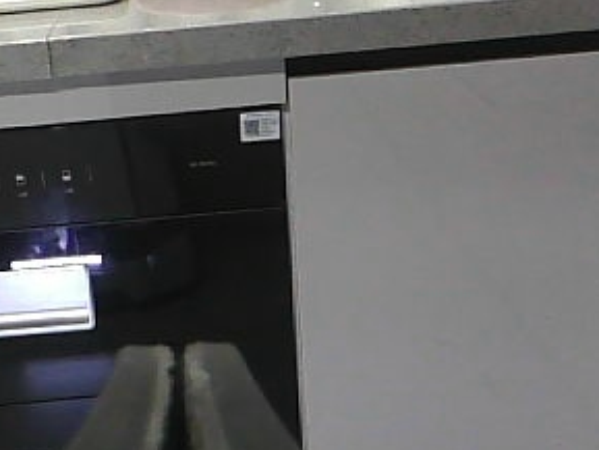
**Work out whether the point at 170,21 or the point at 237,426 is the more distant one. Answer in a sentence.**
The point at 170,21 lies farther out.

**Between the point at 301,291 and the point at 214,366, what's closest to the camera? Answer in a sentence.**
The closer one is the point at 214,366.

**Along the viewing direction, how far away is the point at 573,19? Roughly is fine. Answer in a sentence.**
Its depth is about 1012 mm.

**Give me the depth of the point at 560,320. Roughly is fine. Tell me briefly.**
1156 mm or so.

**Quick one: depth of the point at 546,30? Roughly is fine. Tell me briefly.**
Around 1013 mm.

